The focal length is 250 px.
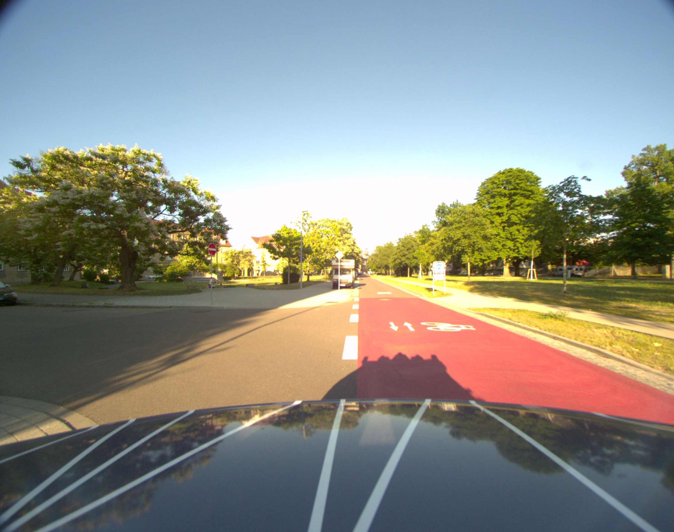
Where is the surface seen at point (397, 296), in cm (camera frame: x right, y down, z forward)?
(412, 205, 1676)

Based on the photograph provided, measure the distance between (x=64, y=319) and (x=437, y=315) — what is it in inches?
538

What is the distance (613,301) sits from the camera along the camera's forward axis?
10070 millimetres

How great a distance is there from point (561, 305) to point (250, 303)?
14.2 meters

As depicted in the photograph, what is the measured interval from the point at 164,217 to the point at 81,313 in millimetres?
11248

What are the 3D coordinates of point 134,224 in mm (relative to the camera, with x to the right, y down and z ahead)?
(-10439, -2121, 13368)

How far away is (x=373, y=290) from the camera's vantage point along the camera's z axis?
2121cm

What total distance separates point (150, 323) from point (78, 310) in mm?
6974

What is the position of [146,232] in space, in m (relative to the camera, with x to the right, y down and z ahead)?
(-10.79, -1.89, 14.65)

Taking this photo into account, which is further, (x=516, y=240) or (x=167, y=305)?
(x=516, y=240)

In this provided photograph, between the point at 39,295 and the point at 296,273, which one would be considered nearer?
the point at 39,295

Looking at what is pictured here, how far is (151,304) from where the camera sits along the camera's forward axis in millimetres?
12920

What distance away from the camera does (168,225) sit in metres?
18.4

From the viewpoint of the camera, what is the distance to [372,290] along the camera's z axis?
2174 centimetres

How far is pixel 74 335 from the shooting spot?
684 centimetres

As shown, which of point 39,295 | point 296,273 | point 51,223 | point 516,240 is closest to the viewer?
point 51,223

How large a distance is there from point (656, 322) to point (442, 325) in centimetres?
590

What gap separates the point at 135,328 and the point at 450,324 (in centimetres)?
940

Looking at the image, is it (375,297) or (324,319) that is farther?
(375,297)

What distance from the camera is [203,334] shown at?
6.65 meters

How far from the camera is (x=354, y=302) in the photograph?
14.0 meters

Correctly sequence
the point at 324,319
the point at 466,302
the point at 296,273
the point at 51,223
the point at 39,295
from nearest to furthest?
the point at 324,319 → the point at 466,302 → the point at 51,223 → the point at 39,295 → the point at 296,273

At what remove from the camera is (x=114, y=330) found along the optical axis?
23.9ft
